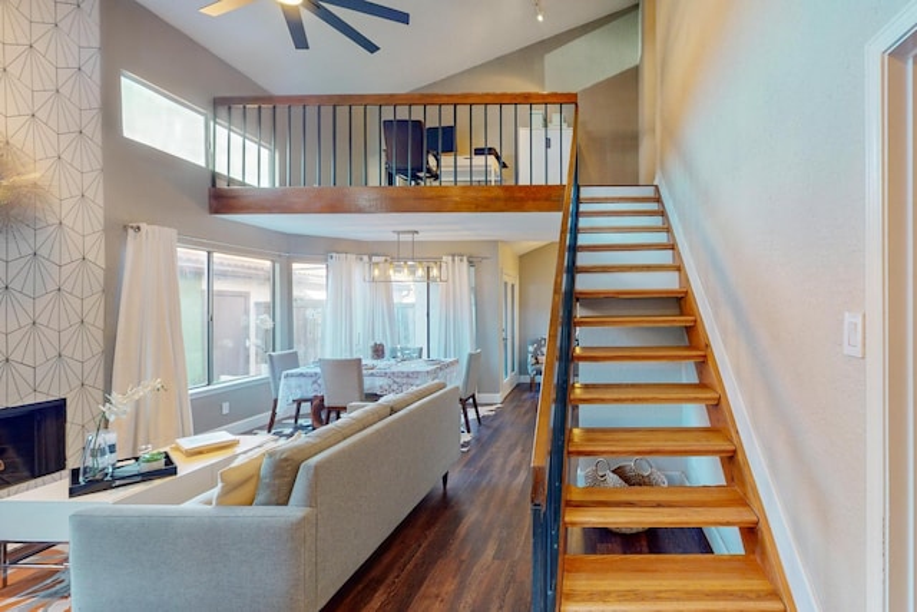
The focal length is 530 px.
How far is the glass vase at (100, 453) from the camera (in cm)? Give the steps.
Edges: (105, 429), (94, 480)
Actual size ≈ 28.2 cm
Apparent size = sqrt((105 - 94)^2 + (480 - 429)^2) = 52 px
Depth = focal length * actual size / apparent size = 530 * 28.2 / 52 = 287.4 cm
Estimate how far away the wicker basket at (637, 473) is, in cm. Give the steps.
Edges: (612, 471), (661, 472)
Actual size ≈ 32.3 cm
Apparent size = sqrt((661 - 612)^2 + (472 - 471)^2) = 49 px
Depth = focal length * actual size / apparent size = 530 * 32.3 / 49 = 349.4 cm
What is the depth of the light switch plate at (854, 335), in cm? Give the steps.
Edges: (853, 312), (853, 357)
Actual size ≈ 13.1 cm
Apparent size = 357 - 312 = 45 px
Depth = focal length * actual size / apparent size = 530 * 13.1 / 45 = 154.3 cm
